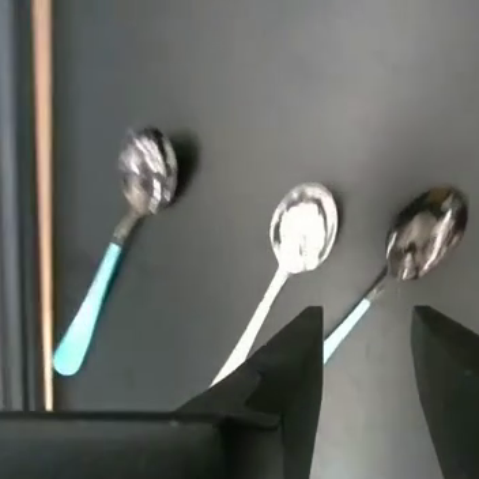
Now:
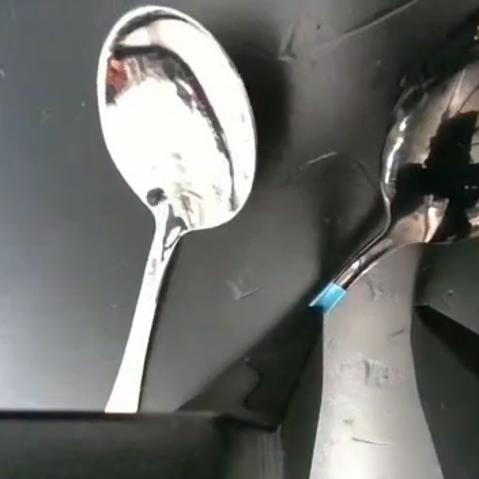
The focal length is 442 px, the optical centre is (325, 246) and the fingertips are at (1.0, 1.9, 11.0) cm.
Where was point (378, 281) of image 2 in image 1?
[382, 300]
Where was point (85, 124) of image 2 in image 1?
[254, 226]
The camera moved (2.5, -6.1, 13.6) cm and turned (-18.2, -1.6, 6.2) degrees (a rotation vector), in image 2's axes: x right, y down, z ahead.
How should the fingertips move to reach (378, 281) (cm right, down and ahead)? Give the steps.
Match in image 1: (382, 300)
Lens distortion: small
With the camera's turn undone = (382, 300) rotated by (18.2, 1.6, -6.2) degrees = (393, 151)
Shift in y = 151 − 281 = -130 px
Pixels from centre = 151 − 246 = -95 px
Depth = (focal length × move down − pixels from centre × move ahead) ÷ shift = (442 × (-6.1) − (-95) × 13.6) ÷ (-130) = (-2696.2 − (-1292)) ÷ (-130) = -1404.2 ÷ (-130) = 10.8 cm
Right of the camera = (x − centre x) × depth ÷ focal length = (378 − 325) × 10.8 ÷ 442 = 1.3 cm
Down from the camera = (y − centre y) × depth ÷ focal length = (281 − 246) × 10.8 ÷ 442 = 0.9 cm
Offset = (right, down, depth) − fingertips = (1.3, 0.9, 10.8) − (1.0, 1.9, 11.0) = (0.3, -1.0, -0.2) cm
Between the fingers? maybe
